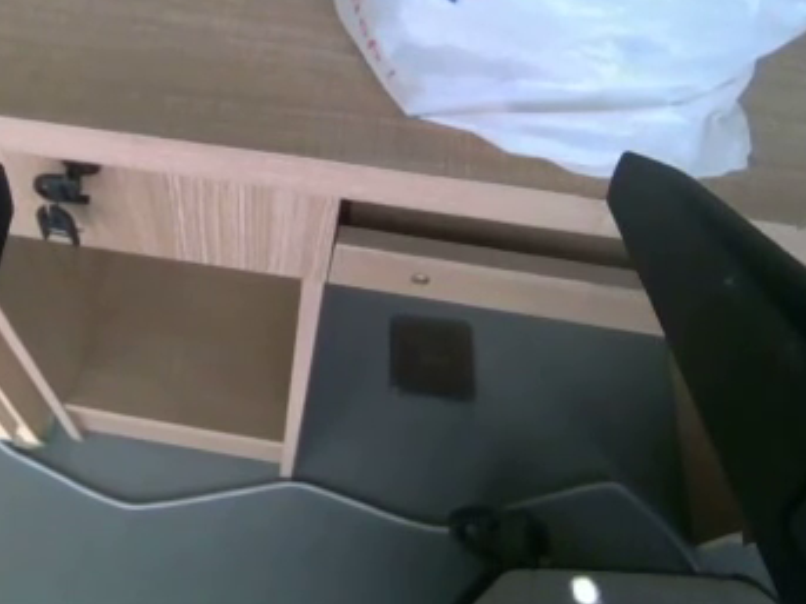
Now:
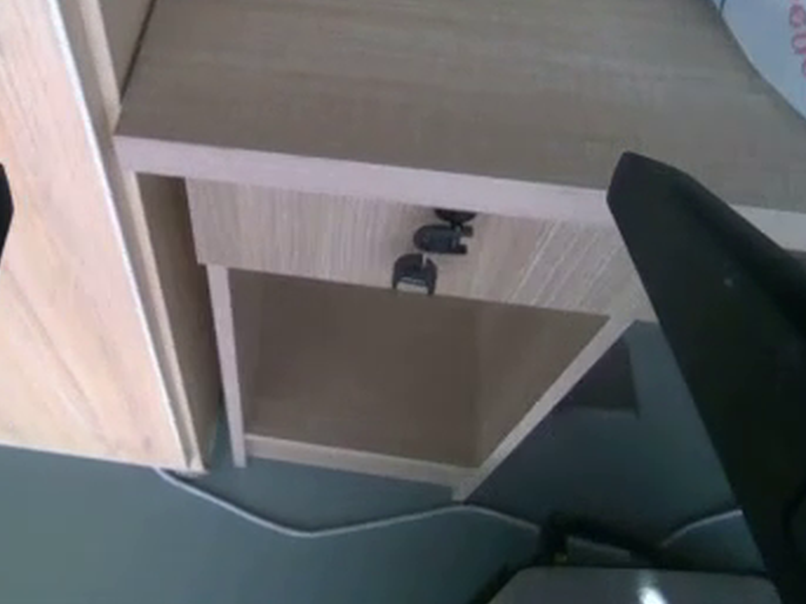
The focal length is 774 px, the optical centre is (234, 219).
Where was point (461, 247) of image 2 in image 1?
[83, 197]
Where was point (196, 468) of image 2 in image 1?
[30, 440]
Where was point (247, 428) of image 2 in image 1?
[66, 399]
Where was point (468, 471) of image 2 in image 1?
[276, 445]
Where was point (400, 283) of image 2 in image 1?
[50, 234]
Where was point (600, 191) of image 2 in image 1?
[164, 137]
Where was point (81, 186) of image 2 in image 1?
out of view
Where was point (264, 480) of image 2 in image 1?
[96, 453]
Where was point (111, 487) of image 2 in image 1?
out of view
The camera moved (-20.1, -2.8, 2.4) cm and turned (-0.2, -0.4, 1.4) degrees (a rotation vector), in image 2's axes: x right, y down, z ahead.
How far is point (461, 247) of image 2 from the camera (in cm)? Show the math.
Match in image 1: (83, 197)
Lens distortion: small
With the camera's turn undone = (83, 197) rotated by (0.2, 0.4, -1.4) degrees = (88, 198)
Shift in x = 88 - 461 = -373 px
Pixels from centre = 88 - 234 = -146 px
Depth = (focal length * move right - pixels from centre * move ahead) / shift = (774 * (-20.1) - (-146) * 2.4) / (-373) = (-15557.4 - (-350.4)) / (-373) = -15207 / (-373) = 40.8 cm
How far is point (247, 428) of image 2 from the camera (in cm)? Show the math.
Match in image 1: (66, 399)
Lens distortion: small
With the camera's turn undone = (66, 399) rotated by (0.2, 0.4, -1.4) degrees = (76, 400)
Shift in x = 76 - 247 = -171 px
Pixels from centre = 76 - 234 = -158 px
Depth = (focal length * move right - pixels from centre * move ahead) / shift = (774 * (-20.1) - (-158) * 2.4) / (-171) = (-15557.4 - (-379.2)) / (-171) = -15178.2 / (-171) = 88.8 cm
